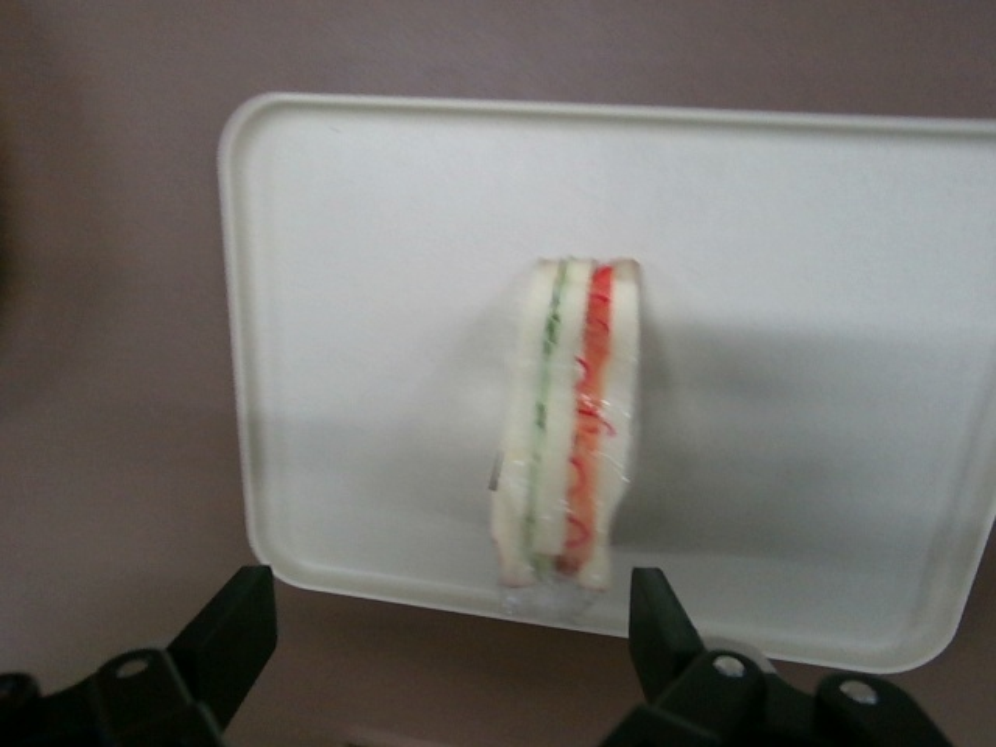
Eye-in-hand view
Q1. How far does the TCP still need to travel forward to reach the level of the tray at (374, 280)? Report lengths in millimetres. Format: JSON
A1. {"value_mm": 154}

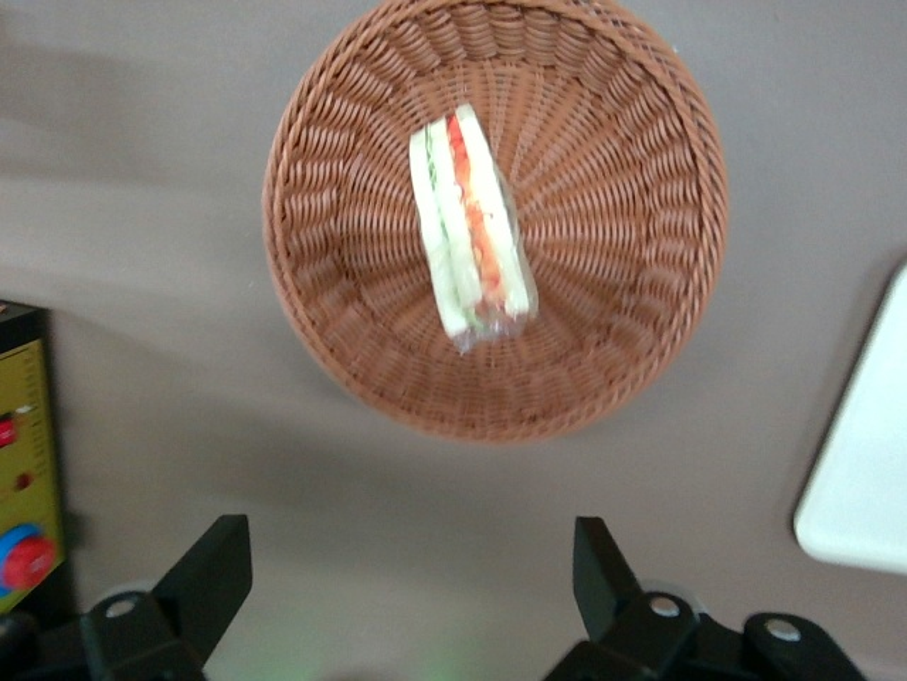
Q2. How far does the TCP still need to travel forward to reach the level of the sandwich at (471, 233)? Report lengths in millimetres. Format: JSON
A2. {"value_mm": 156}

